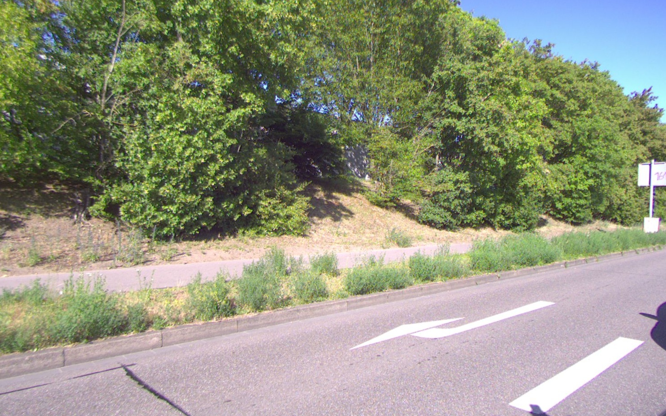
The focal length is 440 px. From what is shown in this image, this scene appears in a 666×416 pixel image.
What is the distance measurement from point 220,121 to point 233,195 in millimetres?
2536

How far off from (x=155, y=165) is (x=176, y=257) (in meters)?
1.98

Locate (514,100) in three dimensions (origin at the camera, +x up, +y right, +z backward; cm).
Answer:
(404, 703, -1788)

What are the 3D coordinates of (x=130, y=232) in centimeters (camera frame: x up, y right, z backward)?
(-55, -464, -987)

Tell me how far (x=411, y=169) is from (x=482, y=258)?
37.6 feet

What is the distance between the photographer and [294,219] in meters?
13.0

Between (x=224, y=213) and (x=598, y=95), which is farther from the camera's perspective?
(x=598, y=95)

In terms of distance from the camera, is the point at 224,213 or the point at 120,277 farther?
the point at 224,213

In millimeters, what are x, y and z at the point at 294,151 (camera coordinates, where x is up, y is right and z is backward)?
(2017, -1445, -16444)

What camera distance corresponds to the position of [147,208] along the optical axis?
31.8ft

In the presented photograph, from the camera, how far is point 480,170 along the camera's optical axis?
18922 mm

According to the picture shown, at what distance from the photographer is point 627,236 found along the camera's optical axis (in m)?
18.2

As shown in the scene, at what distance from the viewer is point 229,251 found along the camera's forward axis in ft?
34.6

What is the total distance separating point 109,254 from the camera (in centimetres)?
879

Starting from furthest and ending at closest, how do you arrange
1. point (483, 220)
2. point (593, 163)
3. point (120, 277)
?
point (593, 163), point (483, 220), point (120, 277)

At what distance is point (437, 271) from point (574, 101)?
77.3 ft

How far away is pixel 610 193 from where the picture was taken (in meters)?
32.8

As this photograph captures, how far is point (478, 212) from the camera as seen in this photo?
65.0 feet

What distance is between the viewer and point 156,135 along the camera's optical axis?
427 inches

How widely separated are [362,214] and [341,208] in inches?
33.6

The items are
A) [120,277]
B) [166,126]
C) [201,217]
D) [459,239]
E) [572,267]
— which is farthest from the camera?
[459,239]

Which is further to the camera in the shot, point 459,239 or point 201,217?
point 459,239

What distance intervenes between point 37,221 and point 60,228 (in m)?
0.49
